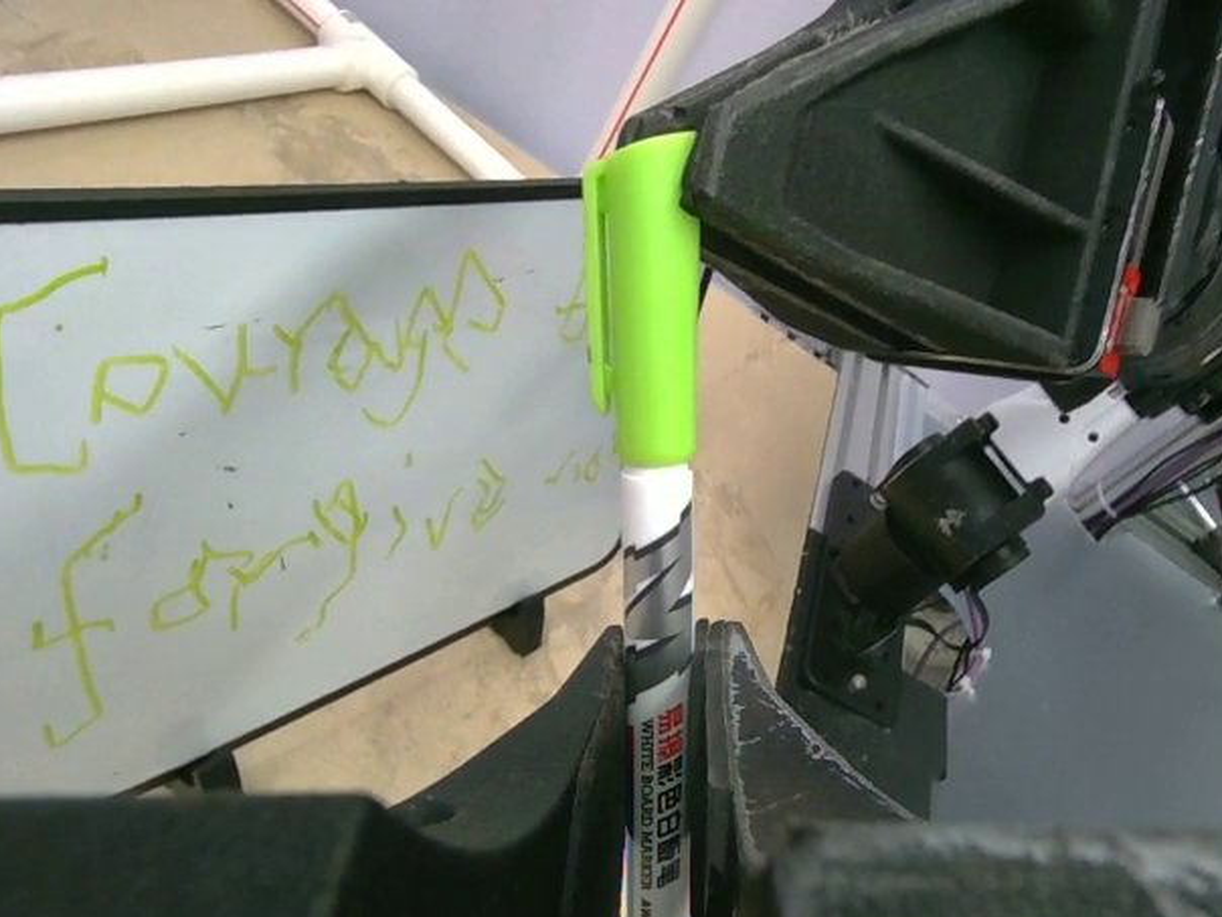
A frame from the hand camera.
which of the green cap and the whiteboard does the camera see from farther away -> The whiteboard is further.
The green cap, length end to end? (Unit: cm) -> I make the green cap about 4.1 cm.
